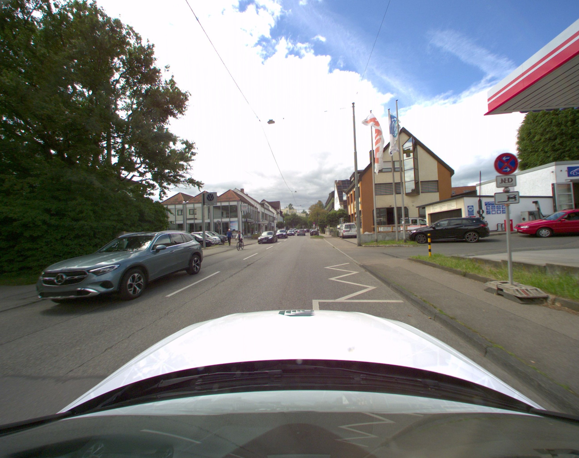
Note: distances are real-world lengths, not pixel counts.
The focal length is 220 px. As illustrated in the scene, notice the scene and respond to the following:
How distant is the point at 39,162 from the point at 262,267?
10534 mm

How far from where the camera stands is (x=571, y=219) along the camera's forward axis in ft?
38.3

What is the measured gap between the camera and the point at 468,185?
231 ft

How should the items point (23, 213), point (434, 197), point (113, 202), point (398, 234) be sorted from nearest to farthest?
point (23, 213) < point (113, 202) < point (398, 234) < point (434, 197)

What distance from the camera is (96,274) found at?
4896 mm

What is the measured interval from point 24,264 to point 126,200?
4257mm

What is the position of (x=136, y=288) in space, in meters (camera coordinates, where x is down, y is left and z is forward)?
(1.47, 3.86, 5.32)

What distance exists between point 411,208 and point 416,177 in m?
3.80

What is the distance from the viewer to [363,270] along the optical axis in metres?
7.65

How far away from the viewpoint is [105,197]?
392 inches

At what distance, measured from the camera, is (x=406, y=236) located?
1682cm

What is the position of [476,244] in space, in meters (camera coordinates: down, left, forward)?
(0.90, -10.04, 11.91)

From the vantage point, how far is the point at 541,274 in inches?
175

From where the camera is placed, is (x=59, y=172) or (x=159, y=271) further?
(x=59, y=172)

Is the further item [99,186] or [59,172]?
[59,172]

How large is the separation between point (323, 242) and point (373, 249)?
9389 mm

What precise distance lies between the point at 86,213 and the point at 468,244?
19013mm

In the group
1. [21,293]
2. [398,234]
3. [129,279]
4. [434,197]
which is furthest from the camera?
[434,197]

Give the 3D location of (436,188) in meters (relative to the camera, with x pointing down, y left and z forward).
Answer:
(-4.79, -17.81, 27.04)

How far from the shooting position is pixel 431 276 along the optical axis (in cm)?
585

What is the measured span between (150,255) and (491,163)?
8.02 m

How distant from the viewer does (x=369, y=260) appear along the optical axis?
9536mm

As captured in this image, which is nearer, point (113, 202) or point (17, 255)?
point (17, 255)
